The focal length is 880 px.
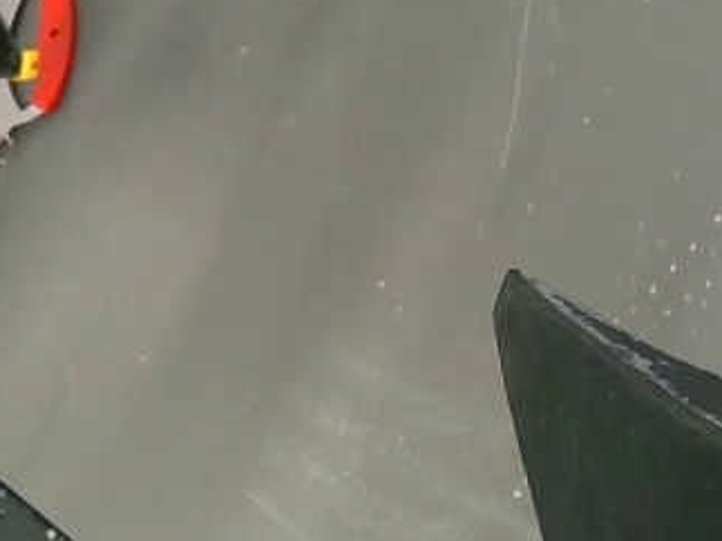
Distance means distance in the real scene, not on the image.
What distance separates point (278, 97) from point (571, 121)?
16.1 centimetres

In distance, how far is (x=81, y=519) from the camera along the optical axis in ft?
1.541

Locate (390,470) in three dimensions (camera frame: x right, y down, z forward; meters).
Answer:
(0.012, 0.089, 0.412)

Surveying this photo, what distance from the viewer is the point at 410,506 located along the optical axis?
404 millimetres

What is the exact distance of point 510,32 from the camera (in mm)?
437

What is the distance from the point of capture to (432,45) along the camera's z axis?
45.2 centimetres

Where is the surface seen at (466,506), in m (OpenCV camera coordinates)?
(0.044, 0.100, 0.395)

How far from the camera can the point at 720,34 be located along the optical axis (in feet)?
1.302

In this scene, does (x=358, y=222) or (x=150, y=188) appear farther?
(x=150, y=188)

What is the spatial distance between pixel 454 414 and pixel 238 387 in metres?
0.113

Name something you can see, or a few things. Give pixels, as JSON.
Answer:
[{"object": "keyring", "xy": [41, 48]}]

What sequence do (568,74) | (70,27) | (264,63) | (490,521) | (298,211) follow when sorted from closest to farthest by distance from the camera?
(490,521)
(568,74)
(298,211)
(264,63)
(70,27)

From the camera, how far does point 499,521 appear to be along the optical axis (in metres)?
0.388

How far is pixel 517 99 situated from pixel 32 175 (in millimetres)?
312

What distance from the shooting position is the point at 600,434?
0.114 metres

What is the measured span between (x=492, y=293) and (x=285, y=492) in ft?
0.447

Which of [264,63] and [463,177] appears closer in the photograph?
[463,177]

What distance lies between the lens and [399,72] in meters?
0.457
